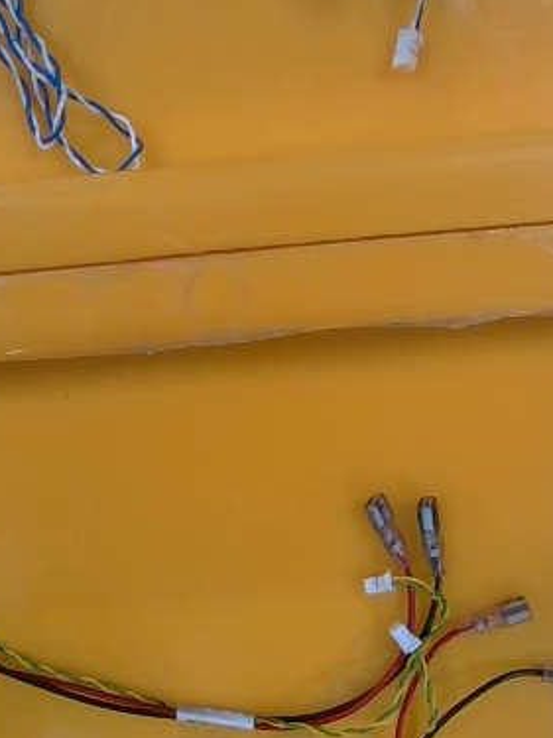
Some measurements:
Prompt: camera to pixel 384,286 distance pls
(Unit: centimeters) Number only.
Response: 14

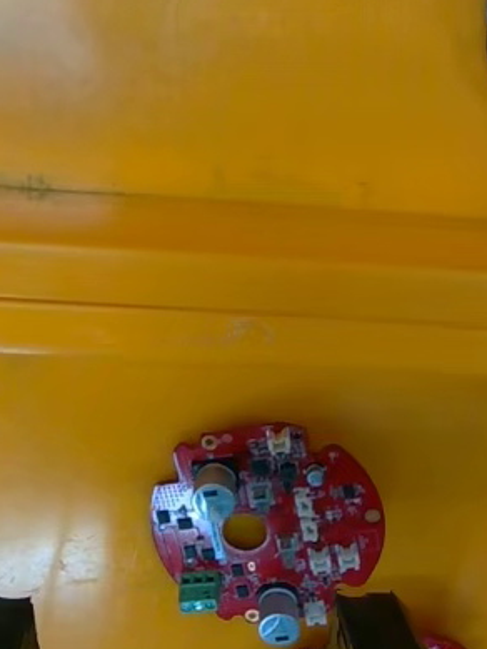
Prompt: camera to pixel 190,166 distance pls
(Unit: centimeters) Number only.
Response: 22

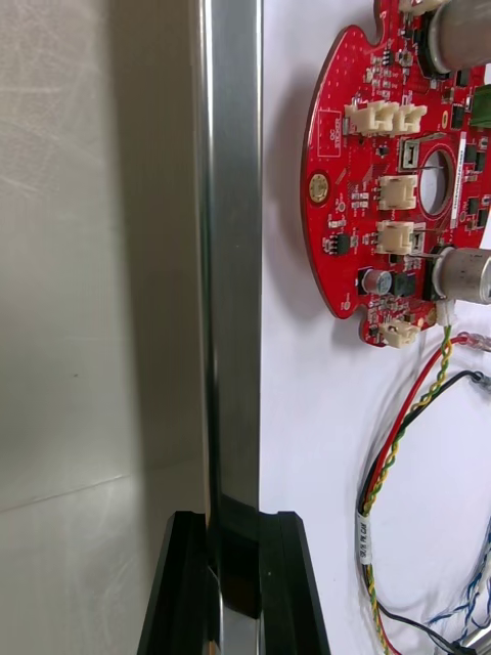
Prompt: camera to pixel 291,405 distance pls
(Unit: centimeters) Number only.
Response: 14

